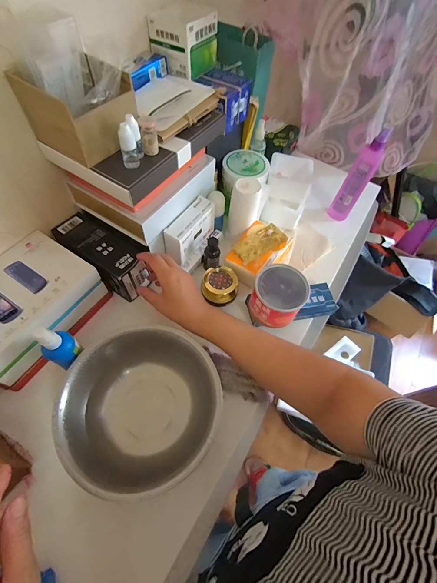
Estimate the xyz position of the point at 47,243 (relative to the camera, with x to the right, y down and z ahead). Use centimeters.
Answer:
(-26.7, -7.5, 43.5)

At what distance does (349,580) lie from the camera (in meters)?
0.203

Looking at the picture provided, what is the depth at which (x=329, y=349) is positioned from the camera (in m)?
1.199

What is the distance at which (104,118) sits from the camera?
0.345 m

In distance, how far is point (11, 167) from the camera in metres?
0.372

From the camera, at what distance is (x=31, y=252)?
0.423 meters

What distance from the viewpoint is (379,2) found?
16.28 inches

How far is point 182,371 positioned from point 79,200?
0.343m

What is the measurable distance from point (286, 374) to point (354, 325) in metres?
0.957

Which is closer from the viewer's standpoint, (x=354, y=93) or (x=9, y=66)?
(x=9, y=66)

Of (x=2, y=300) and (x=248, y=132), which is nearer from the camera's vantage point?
(x=2, y=300)

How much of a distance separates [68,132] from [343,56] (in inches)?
17.93

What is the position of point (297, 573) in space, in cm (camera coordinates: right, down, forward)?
(6.5, 22.9, 22.7)

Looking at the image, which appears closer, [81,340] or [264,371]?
[264,371]

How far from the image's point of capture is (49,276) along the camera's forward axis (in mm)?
408

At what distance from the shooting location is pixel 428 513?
20.6cm

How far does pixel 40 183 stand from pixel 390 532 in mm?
565

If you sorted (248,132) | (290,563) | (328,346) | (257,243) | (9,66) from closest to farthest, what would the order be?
(290,563) < (9,66) < (257,243) < (248,132) < (328,346)

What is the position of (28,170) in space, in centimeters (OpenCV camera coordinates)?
(-26.8, -17.1, 39.5)

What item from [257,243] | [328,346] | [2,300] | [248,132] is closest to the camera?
[2,300]

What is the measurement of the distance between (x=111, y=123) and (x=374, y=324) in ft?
4.621

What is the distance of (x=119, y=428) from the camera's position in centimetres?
40.2

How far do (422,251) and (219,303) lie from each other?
166.6 cm
